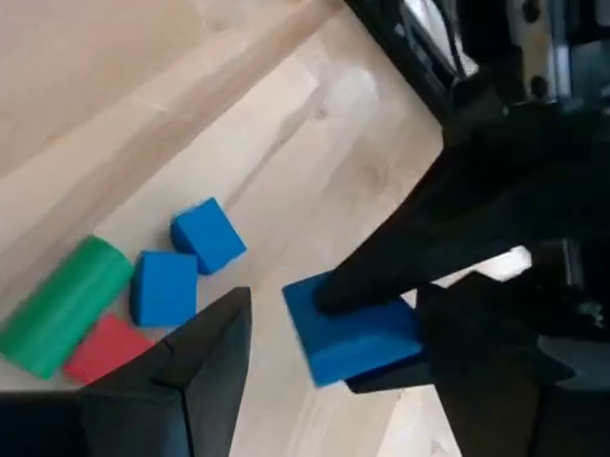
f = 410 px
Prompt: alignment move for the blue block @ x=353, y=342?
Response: 0.5 centimeters to the right / 0.9 centimeters down

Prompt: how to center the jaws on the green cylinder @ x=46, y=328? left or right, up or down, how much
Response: 11.1 centimeters to the left / 4.0 centimeters down

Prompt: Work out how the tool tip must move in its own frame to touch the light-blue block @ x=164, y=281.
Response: 7.5 centimeters to the left / 4.2 centimeters down / 9.0 centimeters forward

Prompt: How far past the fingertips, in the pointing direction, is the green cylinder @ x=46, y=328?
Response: 4.6 centimeters

